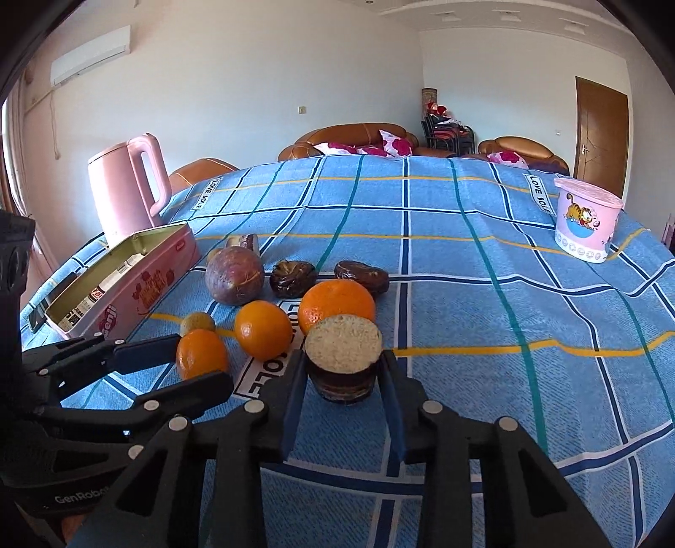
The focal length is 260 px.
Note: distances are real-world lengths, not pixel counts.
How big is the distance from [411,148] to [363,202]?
309.4 centimetres

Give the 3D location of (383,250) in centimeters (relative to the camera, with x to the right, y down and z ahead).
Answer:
(4.2, -4.0, 25.3)

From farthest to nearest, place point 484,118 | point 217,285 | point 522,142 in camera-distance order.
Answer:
1. point 484,118
2. point 522,142
3. point 217,285

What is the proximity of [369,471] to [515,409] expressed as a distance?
8.2 cm

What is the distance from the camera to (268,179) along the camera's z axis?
437 millimetres

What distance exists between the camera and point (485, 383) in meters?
0.120

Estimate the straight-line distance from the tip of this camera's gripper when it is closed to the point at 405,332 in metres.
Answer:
0.053

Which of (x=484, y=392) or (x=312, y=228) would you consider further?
(x=312, y=228)

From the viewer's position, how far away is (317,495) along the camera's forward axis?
88mm

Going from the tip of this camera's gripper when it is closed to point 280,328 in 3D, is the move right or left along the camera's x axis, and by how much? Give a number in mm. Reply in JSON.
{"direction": "left", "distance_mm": 36}

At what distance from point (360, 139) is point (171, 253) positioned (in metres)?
2.918

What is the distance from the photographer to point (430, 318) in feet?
0.556

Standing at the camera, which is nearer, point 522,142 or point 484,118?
point 522,142

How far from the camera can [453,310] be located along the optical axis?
17.1 cm

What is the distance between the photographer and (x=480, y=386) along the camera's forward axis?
0.392 ft

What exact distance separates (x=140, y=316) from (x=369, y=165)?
0.396 metres

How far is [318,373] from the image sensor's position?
103 millimetres

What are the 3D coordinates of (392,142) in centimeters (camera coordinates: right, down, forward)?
(61.7, -175.6, 268.4)

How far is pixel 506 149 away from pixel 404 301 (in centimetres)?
380.5

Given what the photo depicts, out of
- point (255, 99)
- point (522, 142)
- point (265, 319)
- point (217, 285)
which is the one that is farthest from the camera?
point (522, 142)

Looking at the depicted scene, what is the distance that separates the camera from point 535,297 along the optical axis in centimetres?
16.3

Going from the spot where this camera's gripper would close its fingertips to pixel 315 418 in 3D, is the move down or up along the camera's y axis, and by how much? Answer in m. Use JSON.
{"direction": "down", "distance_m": 0.029}

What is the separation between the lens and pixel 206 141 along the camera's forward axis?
186.1 cm

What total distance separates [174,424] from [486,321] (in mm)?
181

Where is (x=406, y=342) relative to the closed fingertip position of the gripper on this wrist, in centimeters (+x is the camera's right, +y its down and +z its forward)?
(4.0, -0.4, 2.7)

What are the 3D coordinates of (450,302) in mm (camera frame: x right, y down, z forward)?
(81, 9, 179)
